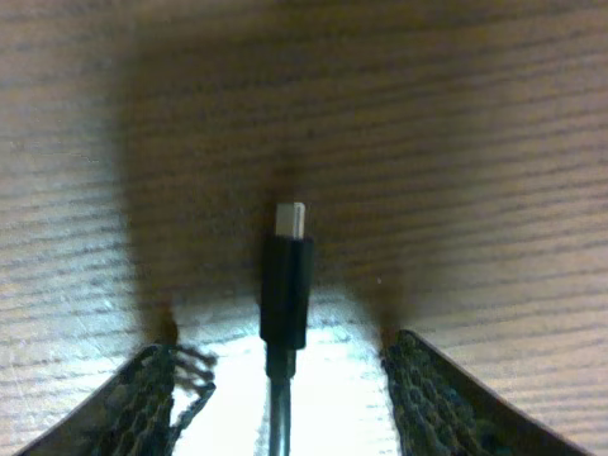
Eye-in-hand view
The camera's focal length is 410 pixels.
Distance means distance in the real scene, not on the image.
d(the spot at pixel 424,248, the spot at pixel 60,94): 83 millimetres.
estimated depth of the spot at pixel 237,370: 99 millimetres.
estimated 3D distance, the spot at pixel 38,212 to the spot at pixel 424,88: 84 millimetres.
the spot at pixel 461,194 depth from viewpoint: 92 millimetres.
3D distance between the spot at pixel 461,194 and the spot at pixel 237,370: 66 millimetres.
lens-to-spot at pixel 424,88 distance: 84 millimetres.
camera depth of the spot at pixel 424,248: 94 millimetres.
